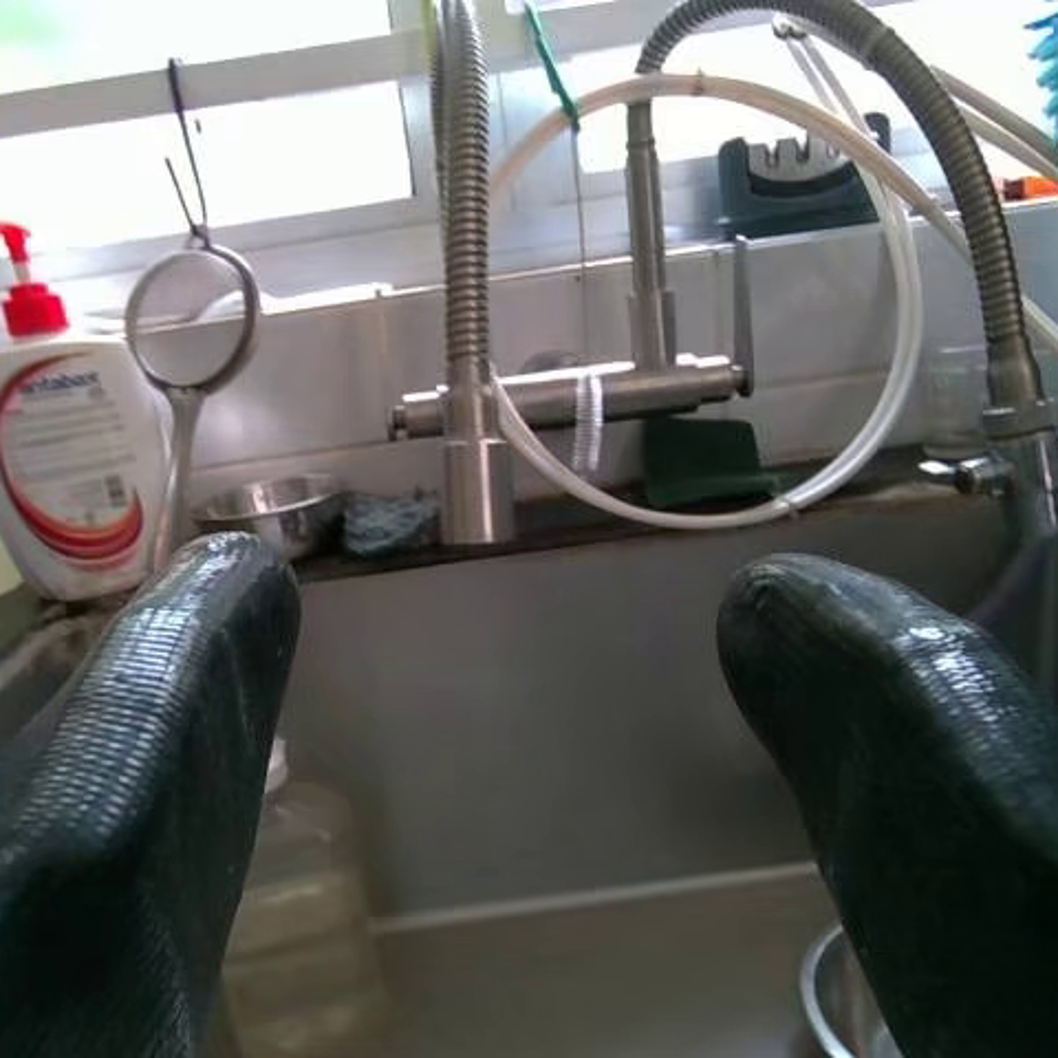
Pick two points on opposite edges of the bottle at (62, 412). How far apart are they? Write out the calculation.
True span ≈ 15.9 cm
Opposite edges: (43, 283), (91, 595)
Apparent span = sqrt((91 - 43)^2 + (595 - 283)^2) = 316 px
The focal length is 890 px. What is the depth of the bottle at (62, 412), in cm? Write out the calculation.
Depth = focal length * true span / apparent span = 890 * 15.9 / 316 = 44.8 cm
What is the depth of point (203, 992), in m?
0.070
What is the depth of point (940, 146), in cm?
32.5
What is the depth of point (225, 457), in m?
0.499
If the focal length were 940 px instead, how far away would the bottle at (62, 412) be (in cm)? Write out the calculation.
Depth = focal length * true span / apparent span = 940 * 15.9 / 316 = 47.3 cm
